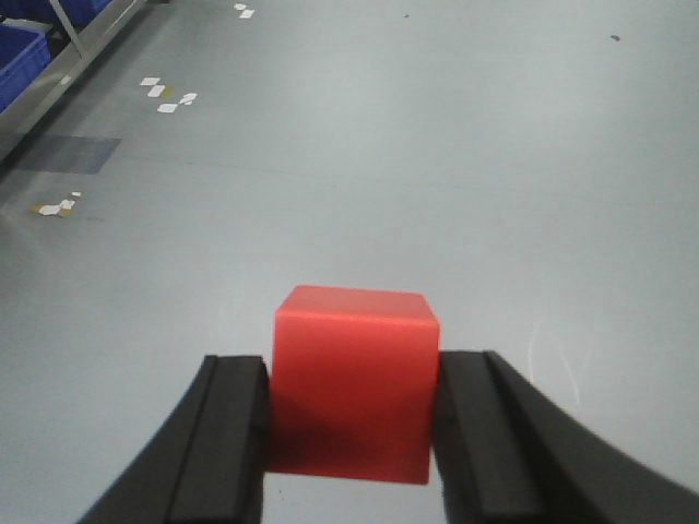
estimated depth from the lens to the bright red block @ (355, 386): 9.7 centimeters.
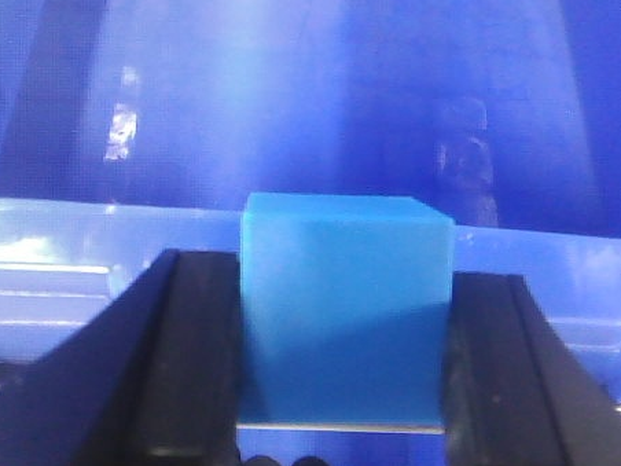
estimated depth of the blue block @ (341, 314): 10.4 centimeters.
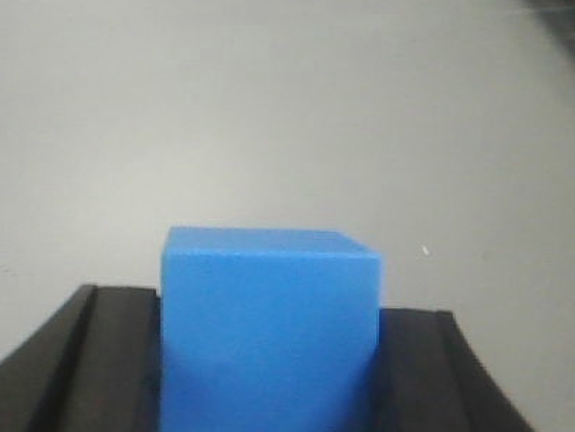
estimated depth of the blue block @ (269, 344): 10.4 centimeters.
